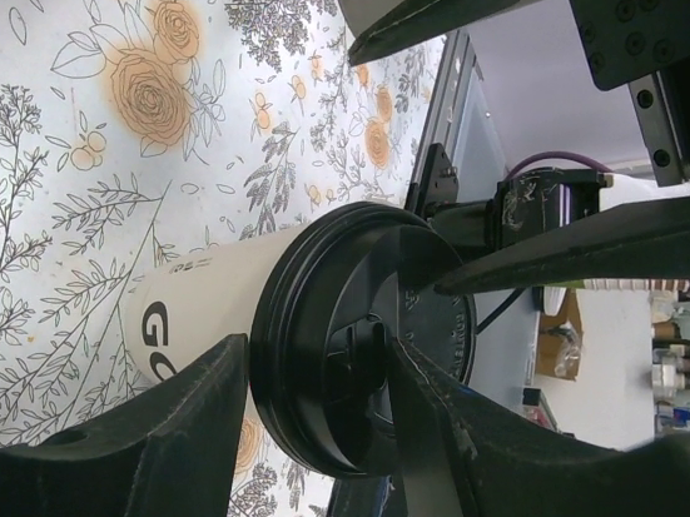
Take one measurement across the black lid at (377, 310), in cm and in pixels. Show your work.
Actual size ≈ 8.5 cm
Endpoints: (277, 442), (436, 234)
Size in the image = √((436 − 277)² + (442 − 234)²) = 262 px
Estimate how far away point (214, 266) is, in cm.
18.2
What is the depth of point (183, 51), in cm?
23.8
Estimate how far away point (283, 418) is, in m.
0.136
